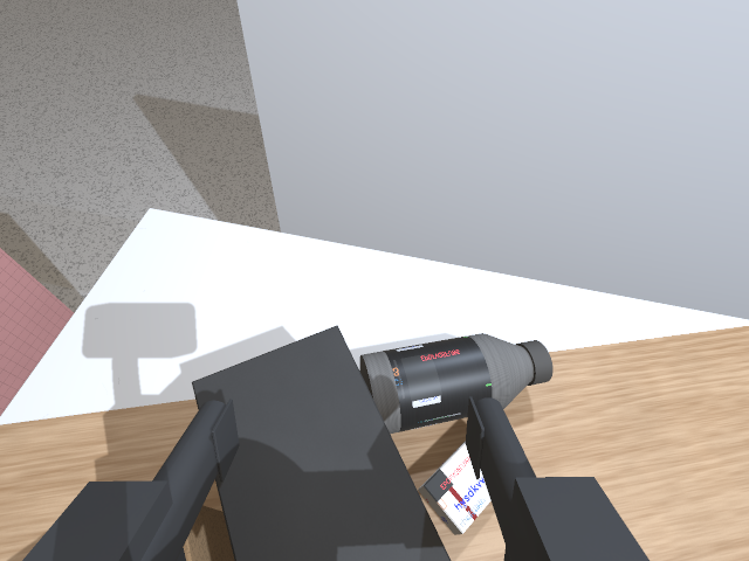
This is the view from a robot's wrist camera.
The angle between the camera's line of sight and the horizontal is 56 deg.
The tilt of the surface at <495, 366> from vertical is 77 deg.
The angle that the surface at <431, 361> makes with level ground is 11 deg.
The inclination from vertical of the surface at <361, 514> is 90 deg.
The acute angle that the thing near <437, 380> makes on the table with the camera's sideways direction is 13 deg.
